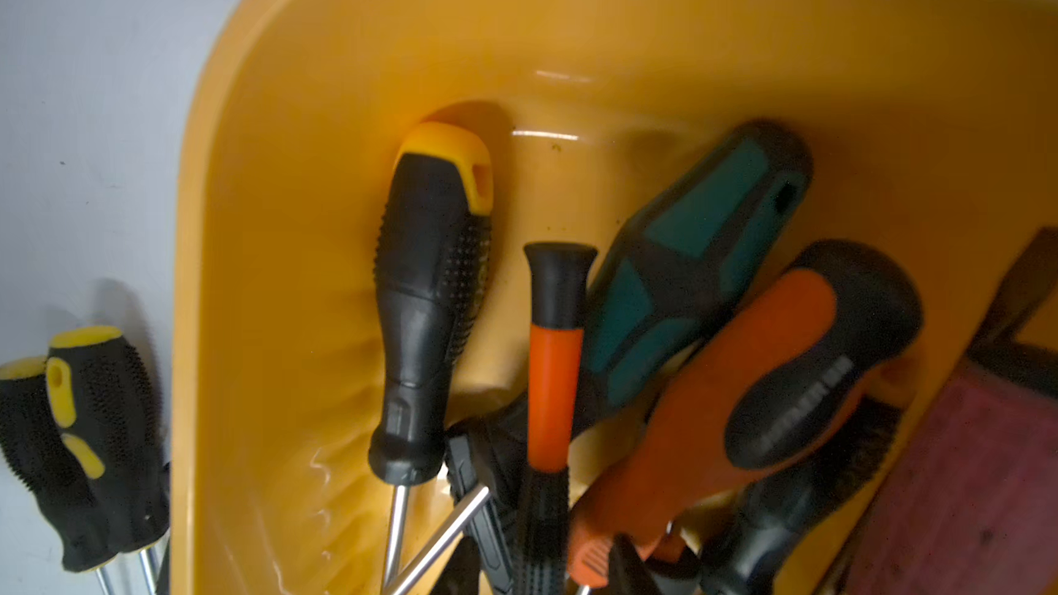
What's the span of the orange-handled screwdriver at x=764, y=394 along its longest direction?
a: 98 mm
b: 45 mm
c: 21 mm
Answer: a
